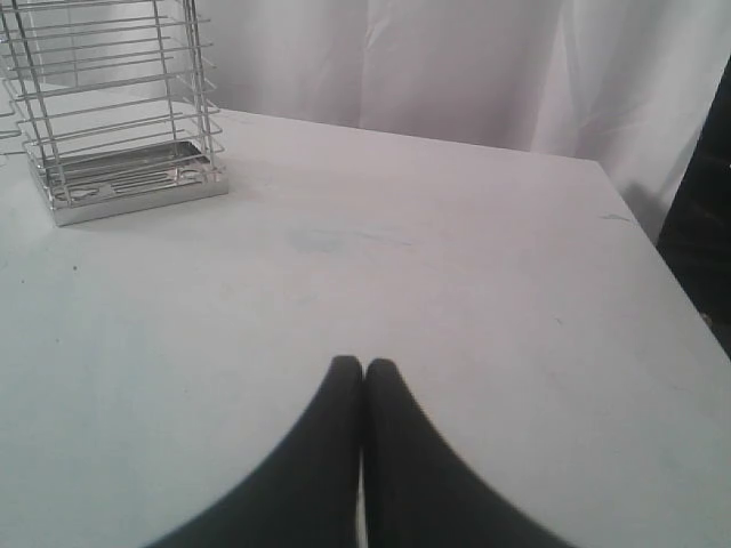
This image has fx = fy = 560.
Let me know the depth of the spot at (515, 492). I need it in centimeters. around 29.9 cm
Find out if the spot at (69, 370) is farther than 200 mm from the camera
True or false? true
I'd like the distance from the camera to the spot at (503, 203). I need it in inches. around 23.3 in
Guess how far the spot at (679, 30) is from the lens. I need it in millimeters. around 641 mm
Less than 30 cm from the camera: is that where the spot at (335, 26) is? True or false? false
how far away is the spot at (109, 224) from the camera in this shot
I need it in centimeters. around 47.4 cm
